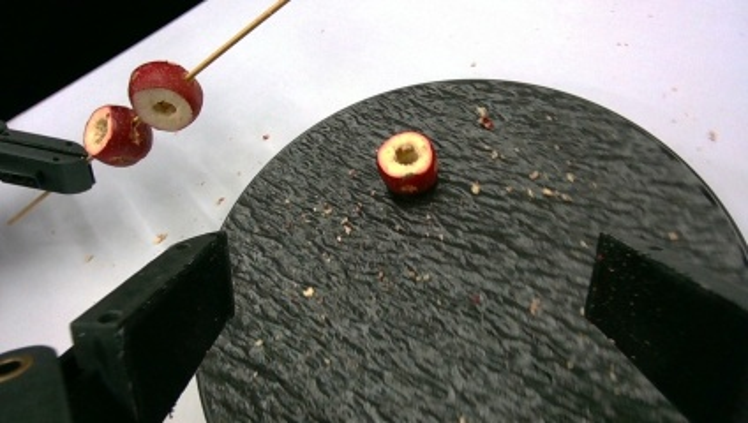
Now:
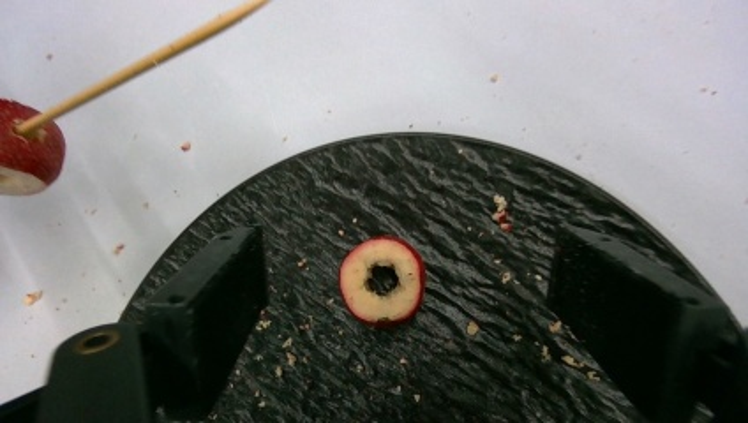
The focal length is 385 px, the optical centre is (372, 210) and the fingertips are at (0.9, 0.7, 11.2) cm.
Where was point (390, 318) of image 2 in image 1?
[414, 172]
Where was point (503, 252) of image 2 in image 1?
[489, 142]
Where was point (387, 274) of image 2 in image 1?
[408, 154]
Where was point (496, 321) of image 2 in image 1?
[492, 181]
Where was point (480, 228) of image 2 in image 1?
[472, 131]
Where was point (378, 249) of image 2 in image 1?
[401, 138]
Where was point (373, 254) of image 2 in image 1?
[398, 141]
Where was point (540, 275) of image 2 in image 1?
[519, 148]
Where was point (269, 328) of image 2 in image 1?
[330, 214]
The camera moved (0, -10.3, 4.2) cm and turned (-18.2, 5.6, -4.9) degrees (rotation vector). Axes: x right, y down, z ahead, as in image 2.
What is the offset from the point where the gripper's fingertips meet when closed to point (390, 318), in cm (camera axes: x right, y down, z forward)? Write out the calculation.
Match in image 1: (414, 172)
Lens distortion: small
Corrected for the turn = (414, 172) rotated by (18.2, -5.6, 4.9) degrees = (387, 43)
Parallax in y = 43 − 318 = -275 px
Pixels from centre = 43 − 210 = -167 px
Depth = (focal length × move down − pixels from centre × move ahead) / parallax = (385 × (-10.3) − (-167) × 4.2) / (-275) = (-3965.5 − (-701.4)) / (-275) = -3264.1 / (-275) = 11.9 cm
Right of the camera = (x − centre x) × depth / focal length = (390 − 372) × 11.9 / 385 = 0.6 cm
Down from the camera = (y − centre y) × depth / focal length = (318 − 210) × 11.9 / 385 = 3.3 cm
From the fingertips = (right, down, depth) − fingertips = (0.6, 3.3, 11.9) − (0.9, 0.7, 11.2) = (-0.3, 2.6, 0.7) cm
Between the fingers? no
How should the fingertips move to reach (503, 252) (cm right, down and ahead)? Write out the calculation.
Match in image 1: (489, 142)
Lens distortion: small
Corrected for the turn = (489, 142) rotated by (18.2, -5.6, 4.9) degrees = (471, 18)
Parallax in y = 18 − 252 = -234 px
Pixels from centre = 18 − 210 = -192 px
Depth = (focal length × move down − pixels from centre × move ahead) / parallax = (385 × (-10.3) − (-192) × 4.2) / (-234) = (-3965.5 − (-806.4)) / (-234) = -3159.1 / (-234) = 13.5 cm
Right of the camera = (x − centre x) × depth / focal length = (503 − 372) × 13.5 / 385 = 4.6 cm
Down from the camera = (y − centre y) × depth / focal length = (252 − 210) × 13.5 / 385 = 1.5 cm
From the fingertips = (right, down, depth) − fingertips = (4.6, 1.5, 13.5) − (0.9, 0.7, 11.2) = (3.7, 0.8, 2.3) cm
Between the fingers? no
